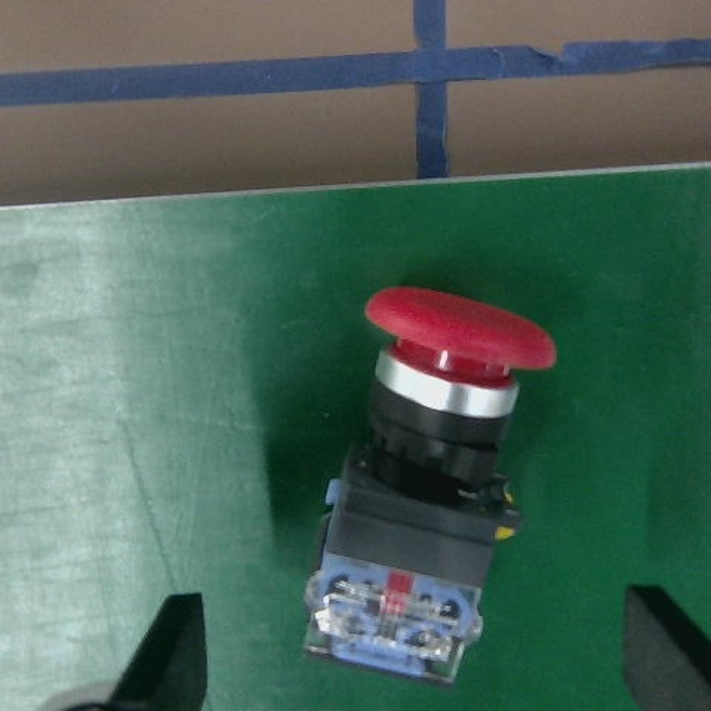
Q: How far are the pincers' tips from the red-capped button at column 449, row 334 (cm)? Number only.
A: 6.4
